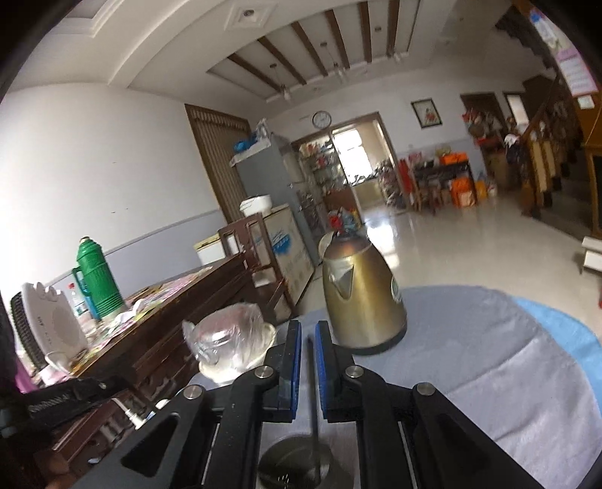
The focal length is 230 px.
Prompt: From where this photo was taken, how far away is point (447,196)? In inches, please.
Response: 132.6 inches or so.

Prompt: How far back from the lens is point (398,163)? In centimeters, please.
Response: It's about 368.0 centimeters away.

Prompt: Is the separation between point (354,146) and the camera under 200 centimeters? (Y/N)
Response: N

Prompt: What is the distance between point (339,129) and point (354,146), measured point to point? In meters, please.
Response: It comes to 0.445 meters.

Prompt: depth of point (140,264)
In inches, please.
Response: It's 52.8 inches away.

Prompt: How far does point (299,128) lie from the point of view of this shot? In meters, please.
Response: 3.895 meters or so.

